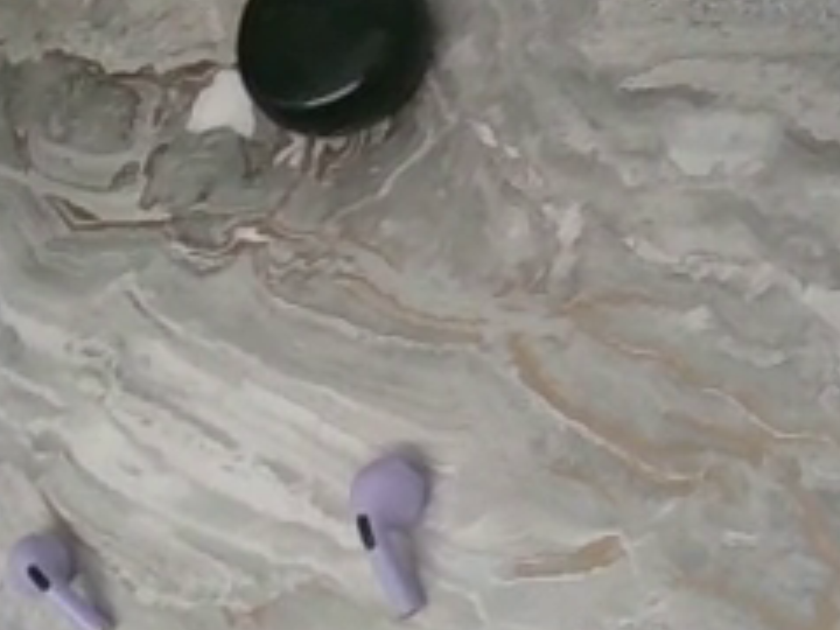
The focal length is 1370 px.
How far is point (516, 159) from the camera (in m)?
0.310
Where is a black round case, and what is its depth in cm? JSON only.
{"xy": [334, 36], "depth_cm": 31.8}
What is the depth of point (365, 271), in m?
0.321
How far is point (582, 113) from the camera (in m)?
0.305
